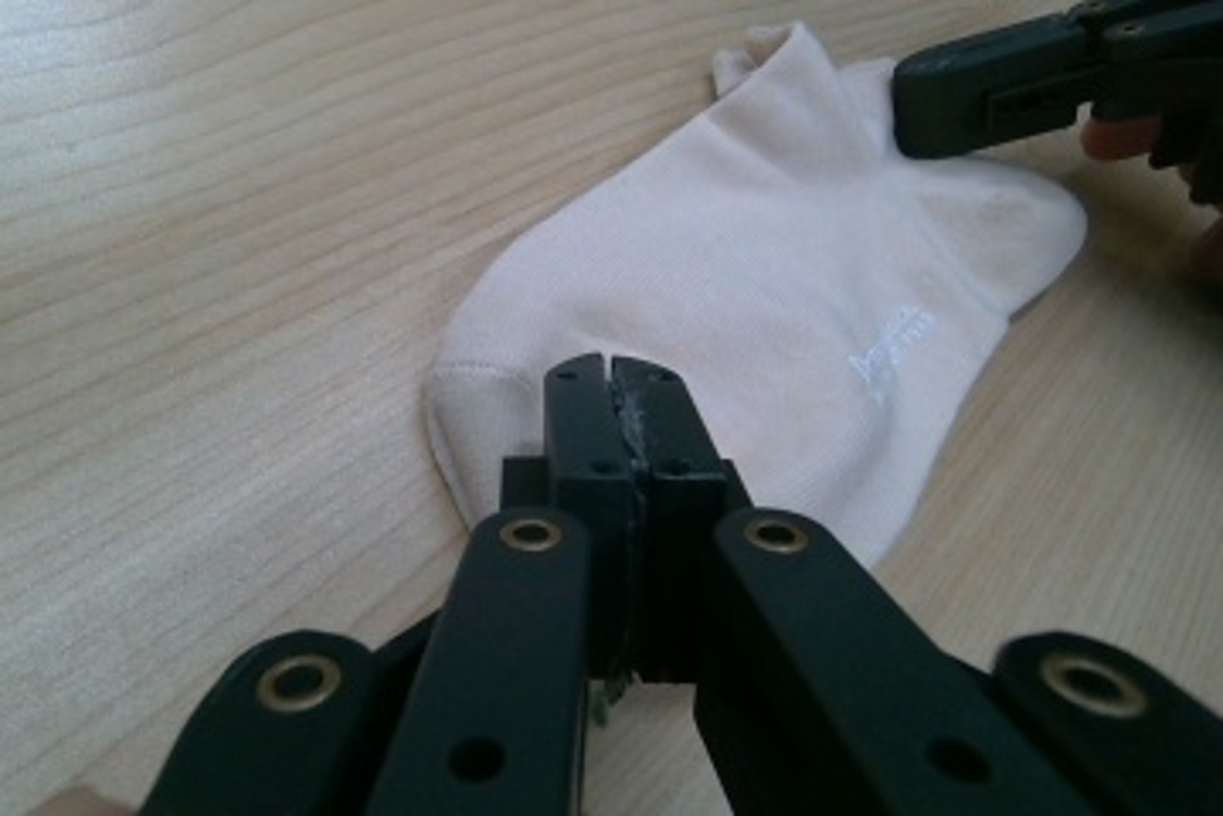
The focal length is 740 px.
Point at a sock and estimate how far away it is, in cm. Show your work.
Position in the image: (806, 266)
Endpoints: (557, 214), (937, 452)
Size in pixels = sqrt((937 - 557)^2 + (452 - 214)^2) = 448 px
Real size ≈ 8.5 cm
Depth = focal length * real size / size in pixels = 740 * 8.5 / 448 = 14.0 cm
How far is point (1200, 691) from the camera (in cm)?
14.1
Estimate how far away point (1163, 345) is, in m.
0.199
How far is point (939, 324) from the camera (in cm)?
16.3
